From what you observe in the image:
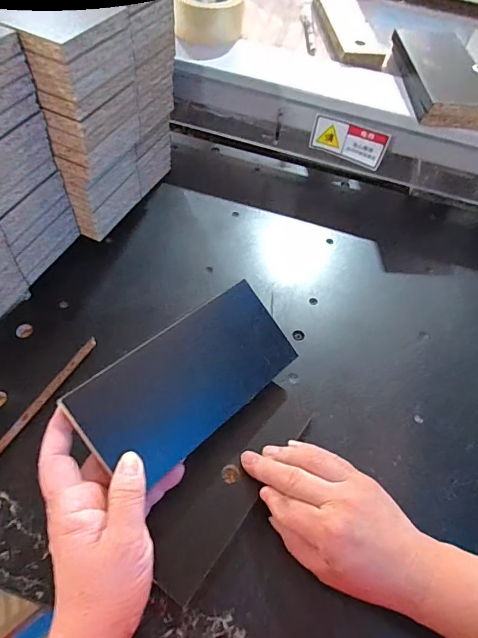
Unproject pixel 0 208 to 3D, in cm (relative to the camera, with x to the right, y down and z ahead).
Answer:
(-21.5, -9.9, 38.5)

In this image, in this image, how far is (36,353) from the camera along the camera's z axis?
1.442 feet

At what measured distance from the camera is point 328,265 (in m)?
0.532

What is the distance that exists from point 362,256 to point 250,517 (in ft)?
1.121

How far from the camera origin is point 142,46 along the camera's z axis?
16.80 inches

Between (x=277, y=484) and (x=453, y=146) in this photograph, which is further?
(x=453, y=146)

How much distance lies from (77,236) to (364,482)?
404mm

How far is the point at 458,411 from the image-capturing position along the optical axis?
0.435 metres

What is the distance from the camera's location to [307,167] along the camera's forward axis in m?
0.620

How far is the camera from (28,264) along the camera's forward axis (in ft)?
1.460

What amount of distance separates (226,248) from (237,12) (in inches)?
13.72

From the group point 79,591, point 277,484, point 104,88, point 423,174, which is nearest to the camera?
point 79,591

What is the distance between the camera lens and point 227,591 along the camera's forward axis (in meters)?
0.328

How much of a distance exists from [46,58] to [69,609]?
1.309 feet

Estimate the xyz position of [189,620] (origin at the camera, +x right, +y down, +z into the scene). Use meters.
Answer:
(-0.037, 0.223, 0.316)

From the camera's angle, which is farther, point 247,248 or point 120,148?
point 247,248

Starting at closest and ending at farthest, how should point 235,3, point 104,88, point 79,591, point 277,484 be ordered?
1. point 79,591
2. point 277,484
3. point 104,88
4. point 235,3

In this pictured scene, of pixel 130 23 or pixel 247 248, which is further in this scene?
pixel 247 248

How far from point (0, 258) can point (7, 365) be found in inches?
4.18

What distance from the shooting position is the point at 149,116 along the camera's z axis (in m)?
0.492

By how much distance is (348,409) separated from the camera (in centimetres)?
42.7

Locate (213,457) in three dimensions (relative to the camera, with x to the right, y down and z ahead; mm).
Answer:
(-23, 120, 371)

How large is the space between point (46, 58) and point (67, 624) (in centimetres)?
40.6
